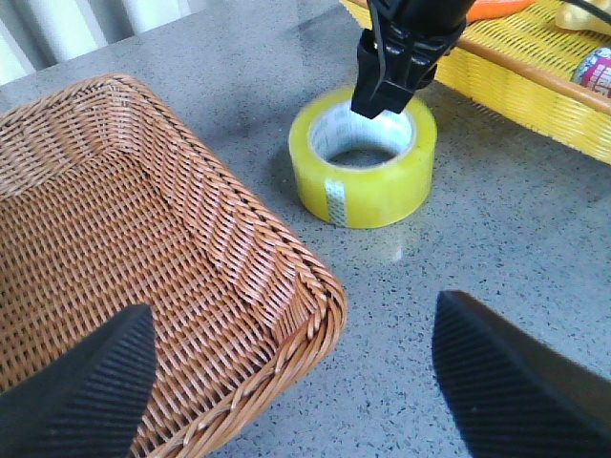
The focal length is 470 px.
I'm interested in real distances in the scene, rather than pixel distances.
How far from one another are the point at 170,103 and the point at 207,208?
21.9cm

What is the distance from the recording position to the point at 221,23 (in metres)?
0.619

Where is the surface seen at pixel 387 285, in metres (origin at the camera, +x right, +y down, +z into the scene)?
(0.055, 0.053, 0.319)

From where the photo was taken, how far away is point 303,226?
1.198 ft

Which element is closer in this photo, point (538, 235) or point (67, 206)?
point (538, 235)

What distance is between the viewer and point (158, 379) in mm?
277

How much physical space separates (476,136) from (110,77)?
1.068 ft

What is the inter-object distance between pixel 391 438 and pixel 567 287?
14.9 centimetres

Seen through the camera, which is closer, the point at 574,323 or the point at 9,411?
the point at 9,411

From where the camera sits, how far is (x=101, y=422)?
0.082 meters

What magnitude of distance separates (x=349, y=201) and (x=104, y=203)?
201 millimetres

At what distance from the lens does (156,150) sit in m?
0.386

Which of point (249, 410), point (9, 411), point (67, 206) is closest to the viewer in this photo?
point (9, 411)

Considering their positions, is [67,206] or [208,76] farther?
[208,76]

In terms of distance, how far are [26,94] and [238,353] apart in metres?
0.441

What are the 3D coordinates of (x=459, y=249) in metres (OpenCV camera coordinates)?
(0.108, 0.029, 0.332)

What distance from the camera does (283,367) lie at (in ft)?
0.718

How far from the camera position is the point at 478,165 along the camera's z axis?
15.15 inches

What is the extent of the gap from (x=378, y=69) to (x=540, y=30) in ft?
0.930

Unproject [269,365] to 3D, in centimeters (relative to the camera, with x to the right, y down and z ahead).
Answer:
(-1.7, 7.5, 22.2)

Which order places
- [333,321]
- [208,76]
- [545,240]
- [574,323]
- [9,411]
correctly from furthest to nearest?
[208,76] > [545,240] > [574,323] > [333,321] > [9,411]

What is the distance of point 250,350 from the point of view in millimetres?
283

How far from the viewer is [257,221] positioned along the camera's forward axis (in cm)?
28.3
